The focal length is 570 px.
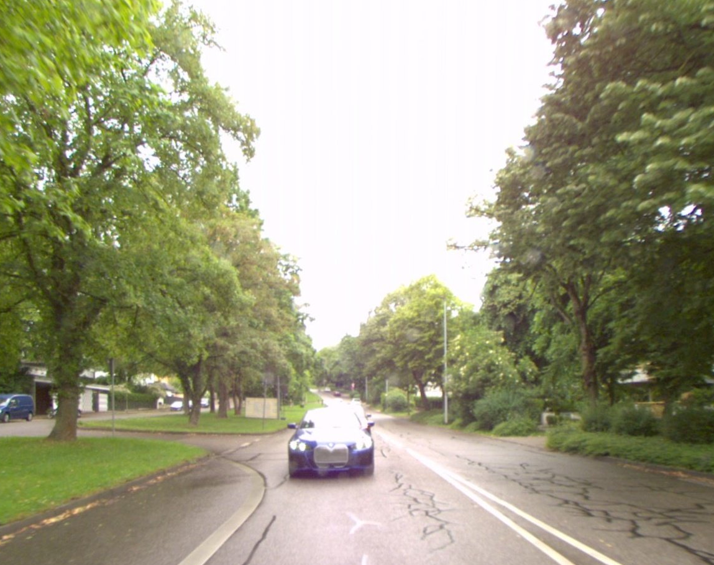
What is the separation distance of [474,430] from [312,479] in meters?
18.6

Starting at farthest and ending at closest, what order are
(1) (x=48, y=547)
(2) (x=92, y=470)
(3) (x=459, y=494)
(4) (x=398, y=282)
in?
(4) (x=398, y=282) > (2) (x=92, y=470) > (3) (x=459, y=494) > (1) (x=48, y=547)

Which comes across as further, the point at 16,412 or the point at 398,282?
the point at 398,282

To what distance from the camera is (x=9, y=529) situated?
22.5 feet

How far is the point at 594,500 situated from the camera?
887 centimetres

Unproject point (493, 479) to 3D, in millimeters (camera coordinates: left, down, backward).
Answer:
(-2849, 4079, -11346)

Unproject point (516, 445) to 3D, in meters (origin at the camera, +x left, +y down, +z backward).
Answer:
(-6.14, 6.20, -21.13)

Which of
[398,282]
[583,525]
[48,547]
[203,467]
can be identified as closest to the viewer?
[48,547]

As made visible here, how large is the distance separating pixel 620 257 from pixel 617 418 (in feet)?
28.7

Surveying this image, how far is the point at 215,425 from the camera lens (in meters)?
33.3

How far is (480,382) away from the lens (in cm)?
2993

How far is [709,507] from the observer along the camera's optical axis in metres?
8.68

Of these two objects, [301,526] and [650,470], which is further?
[650,470]

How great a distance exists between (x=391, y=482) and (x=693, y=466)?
6.58 m

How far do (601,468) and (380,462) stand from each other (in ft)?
18.3

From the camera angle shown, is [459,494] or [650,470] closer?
[459,494]

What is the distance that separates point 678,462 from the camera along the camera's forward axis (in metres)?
12.3

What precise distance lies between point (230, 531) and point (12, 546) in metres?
2.81

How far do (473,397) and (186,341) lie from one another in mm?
18901

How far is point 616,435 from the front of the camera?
1621 centimetres

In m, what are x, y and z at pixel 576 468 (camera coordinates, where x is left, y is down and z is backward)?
(-5.47, 4.59, -13.63)

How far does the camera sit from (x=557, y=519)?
7308 millimetres

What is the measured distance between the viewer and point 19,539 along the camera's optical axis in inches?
271
